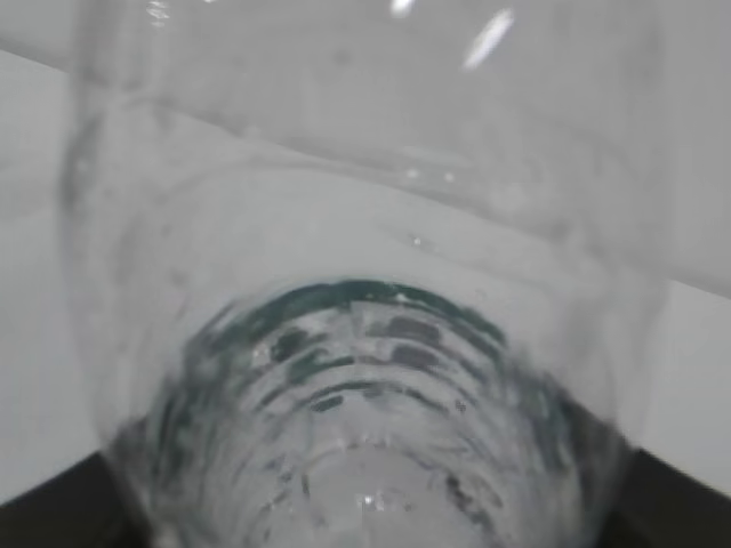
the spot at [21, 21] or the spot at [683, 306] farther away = The spot at [21, 21]
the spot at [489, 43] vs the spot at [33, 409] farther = The spot at [489, 43]
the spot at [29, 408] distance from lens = 29.1 centimeters
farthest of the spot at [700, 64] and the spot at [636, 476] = The spot at [700, 64]
